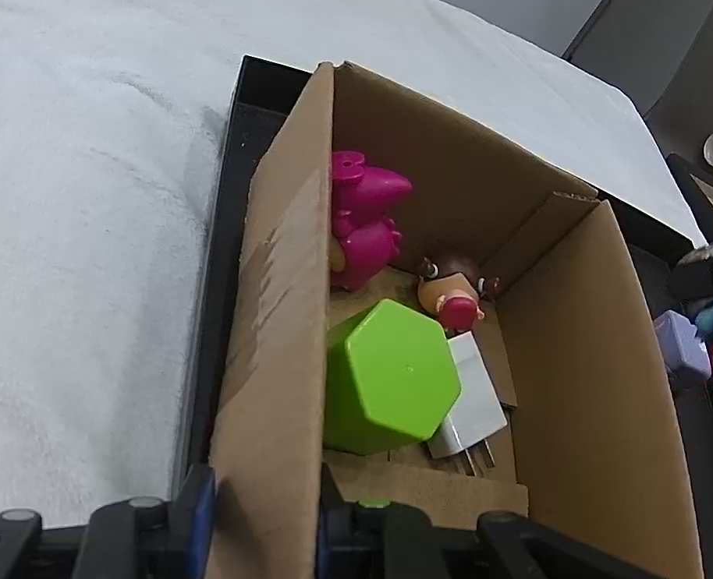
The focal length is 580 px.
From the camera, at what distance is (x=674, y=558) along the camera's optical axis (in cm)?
16.7

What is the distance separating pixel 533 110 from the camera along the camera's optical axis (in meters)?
0.561

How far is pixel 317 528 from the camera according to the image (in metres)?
0.107

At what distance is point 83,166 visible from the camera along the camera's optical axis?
26.8cm

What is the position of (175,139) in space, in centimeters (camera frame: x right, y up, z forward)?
(-9.9, 8.6, 30.8)

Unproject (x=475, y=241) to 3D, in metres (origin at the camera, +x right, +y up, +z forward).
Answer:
(0.061, 0.025, 0.291)

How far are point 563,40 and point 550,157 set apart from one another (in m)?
1.417

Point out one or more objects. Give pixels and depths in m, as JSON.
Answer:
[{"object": "cardboard box", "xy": [271, 365], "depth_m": 0.156}]

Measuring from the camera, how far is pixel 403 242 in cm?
28.8

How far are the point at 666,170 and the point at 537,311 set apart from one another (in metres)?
0.513

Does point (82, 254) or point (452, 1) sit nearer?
point (82, 254)

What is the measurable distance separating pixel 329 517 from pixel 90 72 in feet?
1.051

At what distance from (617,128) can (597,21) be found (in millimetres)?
1188

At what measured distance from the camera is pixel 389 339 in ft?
0.665

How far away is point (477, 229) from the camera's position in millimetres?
285

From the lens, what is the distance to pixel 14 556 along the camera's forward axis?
0.068 m

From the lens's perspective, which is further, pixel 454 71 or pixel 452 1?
pixel 452 1

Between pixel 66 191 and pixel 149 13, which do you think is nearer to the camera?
pixel 66 191
